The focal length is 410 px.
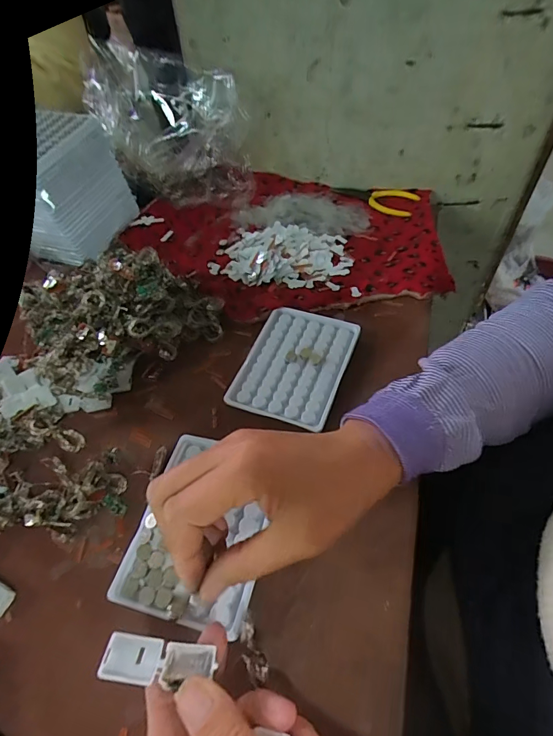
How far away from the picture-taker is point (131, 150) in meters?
0.58

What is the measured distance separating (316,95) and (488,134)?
0.722 ft

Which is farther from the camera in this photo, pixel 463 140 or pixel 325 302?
pixel 463 140

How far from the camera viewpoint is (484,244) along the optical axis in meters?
0.62

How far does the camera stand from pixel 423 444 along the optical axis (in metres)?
0.26

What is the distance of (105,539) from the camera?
1.058 ft

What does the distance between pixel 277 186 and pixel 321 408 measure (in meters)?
0.39

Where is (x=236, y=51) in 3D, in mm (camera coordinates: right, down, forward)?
(-49, -384, 500)

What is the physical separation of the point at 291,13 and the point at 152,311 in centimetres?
37.4

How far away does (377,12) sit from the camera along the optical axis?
19.19 inches

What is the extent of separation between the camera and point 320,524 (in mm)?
218

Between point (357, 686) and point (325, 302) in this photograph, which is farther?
point (325, 302)

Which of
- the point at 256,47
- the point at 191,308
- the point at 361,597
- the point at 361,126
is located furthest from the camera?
the point at 361,126

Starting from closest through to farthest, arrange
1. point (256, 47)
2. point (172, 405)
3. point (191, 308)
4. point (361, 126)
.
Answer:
point (172, 405) → point (191, 308) → point (256, 47) → point (361, 126)

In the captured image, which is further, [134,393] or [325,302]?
[325,302]

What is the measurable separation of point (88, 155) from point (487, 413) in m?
0.51

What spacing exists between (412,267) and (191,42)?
1.269 ft

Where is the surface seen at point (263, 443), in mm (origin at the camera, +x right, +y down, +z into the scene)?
(-7, 40, 217)

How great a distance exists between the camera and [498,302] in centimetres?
138.5

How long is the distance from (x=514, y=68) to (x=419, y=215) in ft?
0.58

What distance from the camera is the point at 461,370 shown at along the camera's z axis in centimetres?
28.7

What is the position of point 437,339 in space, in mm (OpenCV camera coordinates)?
(297, -52, 760)

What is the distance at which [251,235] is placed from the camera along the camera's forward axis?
522 millimetres
